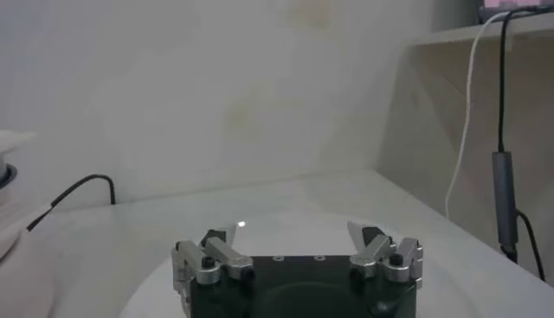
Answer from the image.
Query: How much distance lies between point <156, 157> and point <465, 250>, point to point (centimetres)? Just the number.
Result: 51.5
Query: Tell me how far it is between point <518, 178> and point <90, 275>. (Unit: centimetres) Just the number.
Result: 93.2
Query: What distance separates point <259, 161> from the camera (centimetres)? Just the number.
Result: 58.3
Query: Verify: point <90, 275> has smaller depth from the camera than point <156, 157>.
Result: yes
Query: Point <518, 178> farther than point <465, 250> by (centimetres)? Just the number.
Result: 37.4
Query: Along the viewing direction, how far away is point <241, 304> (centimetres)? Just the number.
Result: 12.7
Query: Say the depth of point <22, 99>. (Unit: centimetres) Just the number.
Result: 47.9
